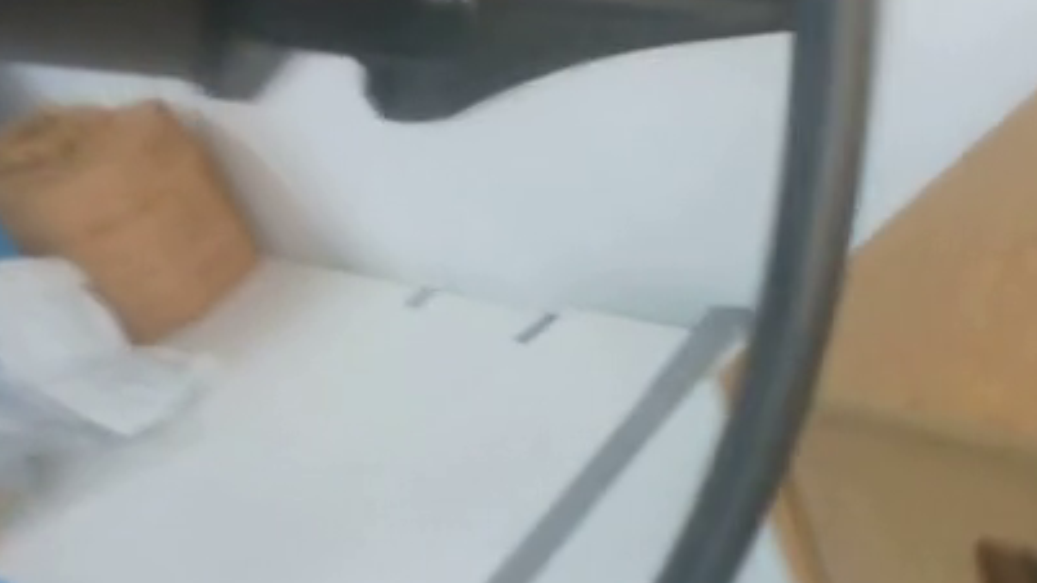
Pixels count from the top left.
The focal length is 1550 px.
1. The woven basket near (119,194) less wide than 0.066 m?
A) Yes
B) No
B)
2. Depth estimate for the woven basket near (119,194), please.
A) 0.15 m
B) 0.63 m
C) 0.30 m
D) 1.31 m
D)
